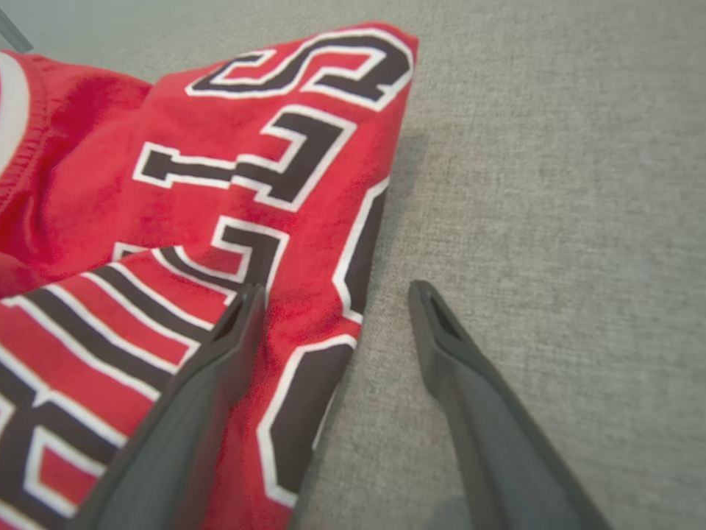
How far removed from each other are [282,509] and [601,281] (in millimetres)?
93

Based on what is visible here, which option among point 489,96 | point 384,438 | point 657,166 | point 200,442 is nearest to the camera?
point 200,442

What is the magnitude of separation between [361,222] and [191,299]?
5.1 cm

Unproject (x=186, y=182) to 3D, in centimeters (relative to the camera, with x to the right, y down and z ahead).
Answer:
(-4.9, -2.4, 10.3)

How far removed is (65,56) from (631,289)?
17.06 inches

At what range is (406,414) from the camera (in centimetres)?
8.9

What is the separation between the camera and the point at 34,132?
0.368 ft

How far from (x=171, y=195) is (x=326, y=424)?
0.08 m

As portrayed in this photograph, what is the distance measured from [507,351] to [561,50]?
12.4 centimetres

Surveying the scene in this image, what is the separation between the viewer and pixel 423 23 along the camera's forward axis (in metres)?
0.18

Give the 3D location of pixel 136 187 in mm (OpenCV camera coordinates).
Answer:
(-65, -23, 104)

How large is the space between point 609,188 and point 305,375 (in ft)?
0.33

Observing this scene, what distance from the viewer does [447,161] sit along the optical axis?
125mm

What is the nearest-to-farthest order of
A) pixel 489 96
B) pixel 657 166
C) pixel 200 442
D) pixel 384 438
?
pixel 200 442, pixel 384 438, pixel 657 166, pixel 489 96

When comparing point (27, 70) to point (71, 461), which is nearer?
point (71, 461)

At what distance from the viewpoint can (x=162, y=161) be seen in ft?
0.34

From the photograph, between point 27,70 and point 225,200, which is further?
point 27,70

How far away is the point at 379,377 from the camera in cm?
9.4

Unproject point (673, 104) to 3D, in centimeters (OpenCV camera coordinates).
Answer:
(10.1, -5.1, 11.9)

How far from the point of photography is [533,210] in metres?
0.11

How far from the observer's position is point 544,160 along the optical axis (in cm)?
11.7

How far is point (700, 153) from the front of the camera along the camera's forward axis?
0.353 feet

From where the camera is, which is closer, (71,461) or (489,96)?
(71,461)
